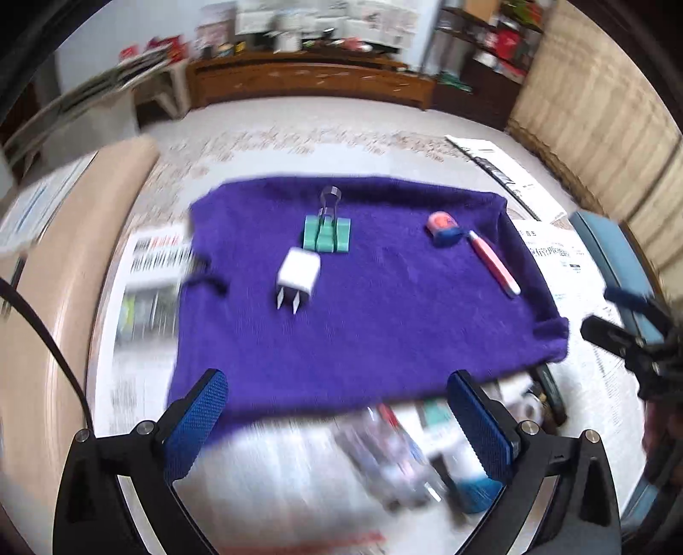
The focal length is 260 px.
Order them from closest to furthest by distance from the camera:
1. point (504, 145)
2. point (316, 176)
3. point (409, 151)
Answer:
1. point (316, 176)
2. point (409, 151)
3. point (504, 145)

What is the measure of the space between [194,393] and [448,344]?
190 millimetres

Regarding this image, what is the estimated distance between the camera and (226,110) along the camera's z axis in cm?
130.6

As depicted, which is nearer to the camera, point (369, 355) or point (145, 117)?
point (369, 355)

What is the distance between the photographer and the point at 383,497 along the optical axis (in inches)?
5.62

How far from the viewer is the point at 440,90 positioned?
1.559m

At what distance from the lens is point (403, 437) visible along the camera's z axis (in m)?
0.143

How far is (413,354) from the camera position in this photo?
196 mm

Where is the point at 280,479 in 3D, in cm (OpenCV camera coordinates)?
(-3.8, 12.2, 14.3)

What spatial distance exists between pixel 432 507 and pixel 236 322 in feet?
0.683

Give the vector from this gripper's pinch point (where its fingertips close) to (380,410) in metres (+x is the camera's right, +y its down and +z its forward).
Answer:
(0.026, 0.033, 0.015)

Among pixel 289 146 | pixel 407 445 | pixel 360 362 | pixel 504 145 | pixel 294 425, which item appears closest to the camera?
pixel 407 445

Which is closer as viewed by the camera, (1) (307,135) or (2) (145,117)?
(1) (307,135)

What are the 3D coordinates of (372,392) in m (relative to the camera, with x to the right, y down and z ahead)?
(0.021, 0.056, 0.147)

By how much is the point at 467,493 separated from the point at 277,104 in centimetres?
196.2

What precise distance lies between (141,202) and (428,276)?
1.162ft

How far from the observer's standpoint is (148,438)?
0.056 m

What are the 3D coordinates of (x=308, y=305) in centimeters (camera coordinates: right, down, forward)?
(-2.2, 0.6, 20.6)

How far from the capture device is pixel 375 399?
0.477ft

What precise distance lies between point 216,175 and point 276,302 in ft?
0.695

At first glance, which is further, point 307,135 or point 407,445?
point 307,135

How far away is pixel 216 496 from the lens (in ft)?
0.419

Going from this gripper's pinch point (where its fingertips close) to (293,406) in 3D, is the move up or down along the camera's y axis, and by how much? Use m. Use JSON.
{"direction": "down", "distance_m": 0.027}

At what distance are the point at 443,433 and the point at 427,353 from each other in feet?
0.216

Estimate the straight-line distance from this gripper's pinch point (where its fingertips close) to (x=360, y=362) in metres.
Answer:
0.060

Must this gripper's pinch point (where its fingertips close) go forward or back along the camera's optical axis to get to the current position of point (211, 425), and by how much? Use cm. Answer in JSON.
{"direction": "back", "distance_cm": 4.4}

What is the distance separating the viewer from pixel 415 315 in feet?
0.701
